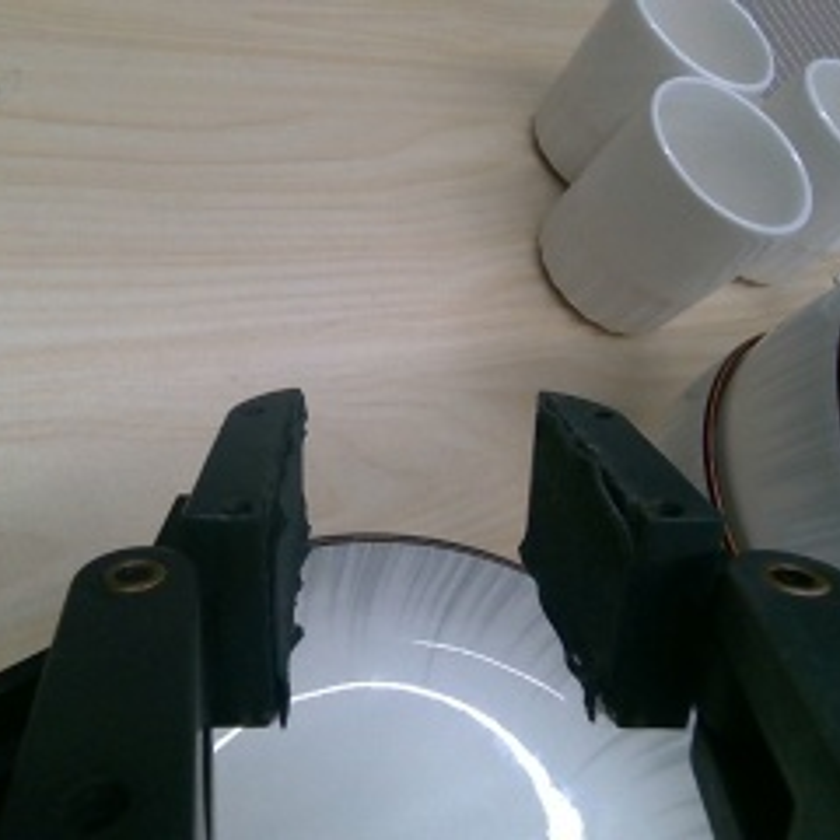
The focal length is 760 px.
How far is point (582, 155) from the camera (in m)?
0.290
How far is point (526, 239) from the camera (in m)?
0.286
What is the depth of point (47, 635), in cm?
17.1
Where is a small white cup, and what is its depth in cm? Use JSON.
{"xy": [687, 197], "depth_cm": 22.2}
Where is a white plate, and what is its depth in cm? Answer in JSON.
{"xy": [442, 743], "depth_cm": 18.3}
